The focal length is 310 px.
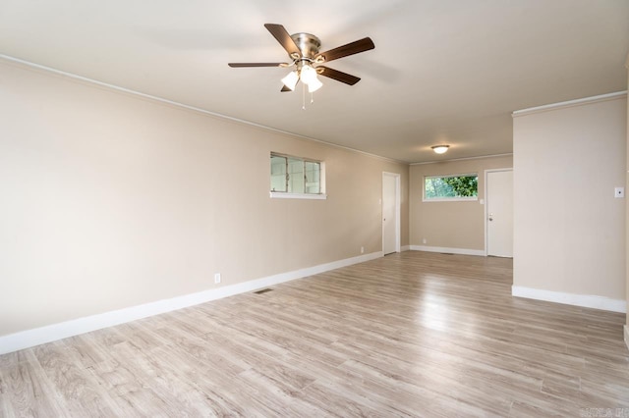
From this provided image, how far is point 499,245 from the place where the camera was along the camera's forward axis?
23.8ft

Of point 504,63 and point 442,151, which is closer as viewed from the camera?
point 504,63

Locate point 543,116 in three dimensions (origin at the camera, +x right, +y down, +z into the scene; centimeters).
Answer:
(283, -115, 385)

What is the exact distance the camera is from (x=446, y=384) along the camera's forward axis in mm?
2039

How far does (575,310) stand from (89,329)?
5.10 metres

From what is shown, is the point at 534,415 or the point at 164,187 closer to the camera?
the point at 534,415

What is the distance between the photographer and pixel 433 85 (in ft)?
10.3

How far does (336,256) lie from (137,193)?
3776 mm

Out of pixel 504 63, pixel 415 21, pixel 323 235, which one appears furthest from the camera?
pixel 323 235

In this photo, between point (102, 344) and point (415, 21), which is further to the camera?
point (102, 344)

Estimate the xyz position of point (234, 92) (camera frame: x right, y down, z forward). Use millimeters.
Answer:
(-858, -1247, 3324)

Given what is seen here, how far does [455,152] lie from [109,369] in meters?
6.87

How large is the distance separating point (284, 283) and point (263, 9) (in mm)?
3818

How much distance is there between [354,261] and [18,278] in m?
5.15

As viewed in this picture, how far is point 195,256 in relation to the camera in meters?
3.82

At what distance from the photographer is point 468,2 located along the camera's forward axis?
1.89 meters

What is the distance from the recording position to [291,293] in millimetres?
4277

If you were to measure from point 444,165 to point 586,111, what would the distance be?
14.4ft

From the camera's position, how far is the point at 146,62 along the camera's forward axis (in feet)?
8.66

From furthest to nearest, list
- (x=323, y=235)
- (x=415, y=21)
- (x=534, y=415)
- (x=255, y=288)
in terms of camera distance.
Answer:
(x=323, y=235) → (x=255, y=288) → (x=415, y=21) → (x=534, y=415)

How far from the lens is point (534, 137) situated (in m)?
3.91

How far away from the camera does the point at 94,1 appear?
187 centimetres

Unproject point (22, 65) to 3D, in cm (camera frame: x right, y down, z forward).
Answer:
(-248, -122, 263)
